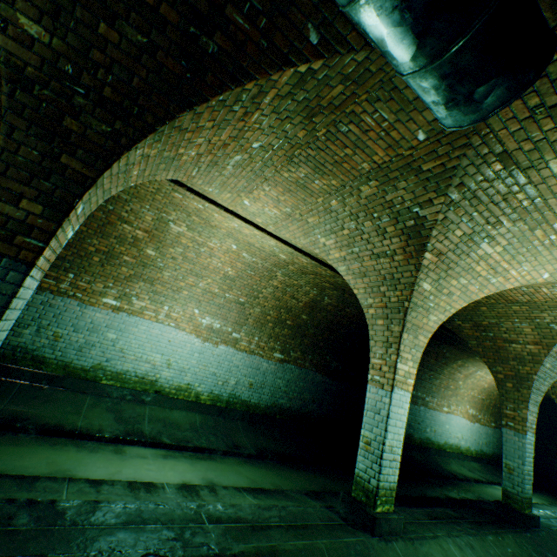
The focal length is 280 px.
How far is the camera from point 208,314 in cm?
786

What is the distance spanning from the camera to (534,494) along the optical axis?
12.8 metres

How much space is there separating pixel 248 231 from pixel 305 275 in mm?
2470

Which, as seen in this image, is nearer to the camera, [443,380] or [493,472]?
[443,380]

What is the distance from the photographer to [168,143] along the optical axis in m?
2.85

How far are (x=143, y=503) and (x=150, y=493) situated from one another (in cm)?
105

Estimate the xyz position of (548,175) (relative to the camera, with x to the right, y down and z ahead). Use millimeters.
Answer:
(2799, -1068, 2885)

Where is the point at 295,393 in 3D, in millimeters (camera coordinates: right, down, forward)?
(558, 3794, 9164)

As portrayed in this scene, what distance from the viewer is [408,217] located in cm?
386

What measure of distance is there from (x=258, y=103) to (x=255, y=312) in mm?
6372

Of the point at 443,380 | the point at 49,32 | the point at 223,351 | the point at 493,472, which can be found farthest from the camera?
the point at 493,472

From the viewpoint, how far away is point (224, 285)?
788 centimetres

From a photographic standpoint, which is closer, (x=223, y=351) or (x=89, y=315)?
(x=89, y=315)

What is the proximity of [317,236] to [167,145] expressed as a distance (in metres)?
3.13

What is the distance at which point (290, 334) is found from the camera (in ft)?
30.1

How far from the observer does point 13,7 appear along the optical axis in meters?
1.95

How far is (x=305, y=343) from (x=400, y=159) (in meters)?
7.14

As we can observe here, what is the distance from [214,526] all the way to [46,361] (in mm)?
5392

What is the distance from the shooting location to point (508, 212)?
11.6 ft

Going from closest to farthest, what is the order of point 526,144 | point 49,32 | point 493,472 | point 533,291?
point 49,32 < point 526,144 < point 533,291 < point 493,472

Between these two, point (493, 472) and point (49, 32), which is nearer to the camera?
point (49, 32)

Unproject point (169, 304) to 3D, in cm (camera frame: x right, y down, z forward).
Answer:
(-289, 68, 736)

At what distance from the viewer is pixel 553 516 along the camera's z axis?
7574mm
